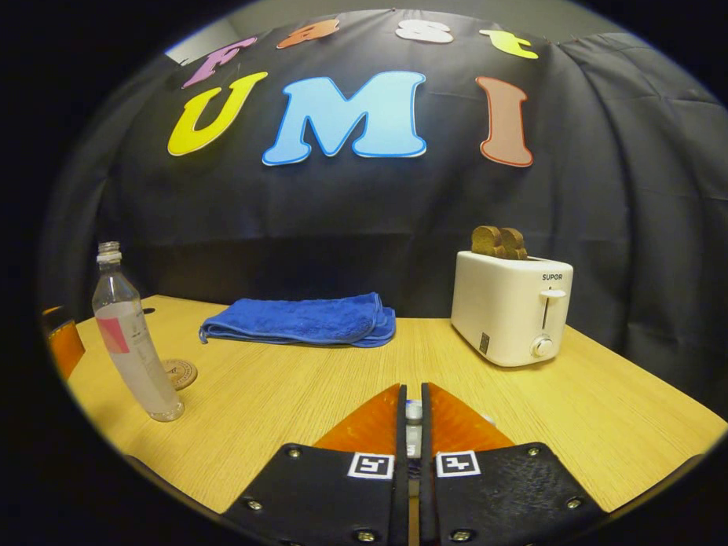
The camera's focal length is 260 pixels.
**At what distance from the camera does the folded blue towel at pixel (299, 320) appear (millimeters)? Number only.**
428

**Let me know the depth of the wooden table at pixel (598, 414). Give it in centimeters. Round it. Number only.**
14

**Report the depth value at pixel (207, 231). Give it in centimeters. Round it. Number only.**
52

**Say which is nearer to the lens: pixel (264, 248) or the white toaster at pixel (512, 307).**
white toaster at pixel (512, 307)

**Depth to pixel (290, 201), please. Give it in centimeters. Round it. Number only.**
49

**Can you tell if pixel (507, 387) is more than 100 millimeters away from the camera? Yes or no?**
yes

